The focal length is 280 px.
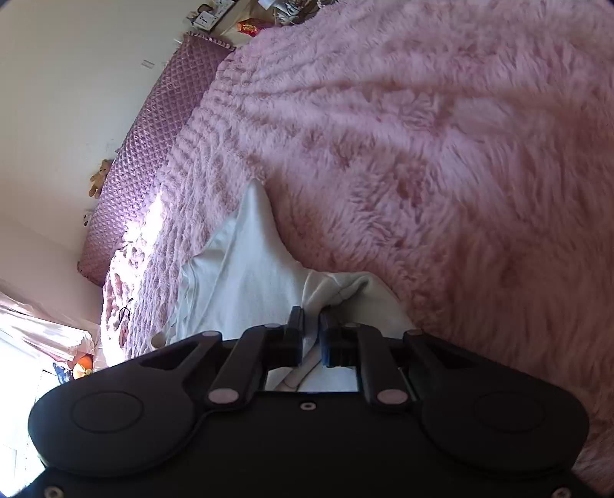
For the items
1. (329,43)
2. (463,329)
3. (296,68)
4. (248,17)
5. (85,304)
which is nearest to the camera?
(463,329)

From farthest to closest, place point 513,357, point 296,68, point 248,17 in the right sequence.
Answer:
point 248,17, point 296,68, point 513,357

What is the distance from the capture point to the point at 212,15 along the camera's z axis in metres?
1.354

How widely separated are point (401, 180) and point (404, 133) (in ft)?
0.103

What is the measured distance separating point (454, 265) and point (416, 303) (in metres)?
0.023

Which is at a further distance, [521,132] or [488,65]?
[488,65]

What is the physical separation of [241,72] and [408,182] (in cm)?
136.0

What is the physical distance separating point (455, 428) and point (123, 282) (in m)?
1.833

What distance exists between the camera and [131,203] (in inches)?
65.91

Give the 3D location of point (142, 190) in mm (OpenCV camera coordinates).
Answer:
(-1113, -378, 1662)

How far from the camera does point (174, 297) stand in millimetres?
469

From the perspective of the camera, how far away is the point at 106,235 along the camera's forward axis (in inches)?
67.30

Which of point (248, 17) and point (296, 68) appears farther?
point (248, 17)

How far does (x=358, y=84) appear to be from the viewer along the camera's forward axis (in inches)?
8.67

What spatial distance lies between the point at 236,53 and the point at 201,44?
1.439 feet

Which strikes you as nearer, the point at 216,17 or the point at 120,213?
the point at 216,17

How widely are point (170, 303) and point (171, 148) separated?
1493 mm

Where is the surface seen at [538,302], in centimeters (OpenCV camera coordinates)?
(7.7, 1.9, 7.1)

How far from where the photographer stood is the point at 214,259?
1.129 feet

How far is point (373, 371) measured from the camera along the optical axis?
66mm

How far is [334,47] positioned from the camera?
0.315 metres

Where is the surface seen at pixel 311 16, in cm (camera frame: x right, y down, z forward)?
(1.2, -94.3, 88.8)

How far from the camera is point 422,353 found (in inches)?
2.89
